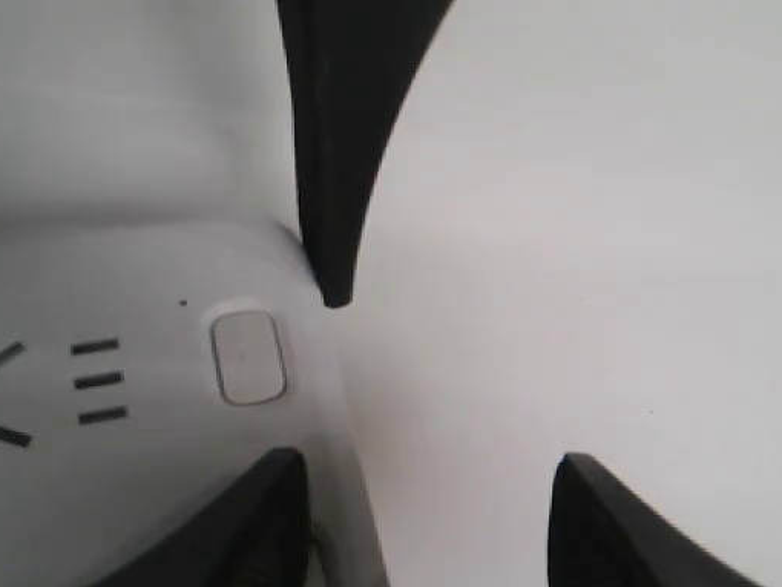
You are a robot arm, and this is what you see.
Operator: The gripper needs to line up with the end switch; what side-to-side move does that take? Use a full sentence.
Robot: Compared with the fingertips, the end switch sits off to the side by 0.031 m to the left.
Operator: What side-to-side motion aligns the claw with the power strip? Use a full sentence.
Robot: Measured left/right from the fingertips, the power strip sits 0.052 m to the left.
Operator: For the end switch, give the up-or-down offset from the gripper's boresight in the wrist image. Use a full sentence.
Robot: The vertical component of the end switch's offset from the gripper axis, in the wrist image, is 0.025 m up.
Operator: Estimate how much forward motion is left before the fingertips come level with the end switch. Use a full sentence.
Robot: To be level with the end switch, the gripper must still advance 0.019 m.
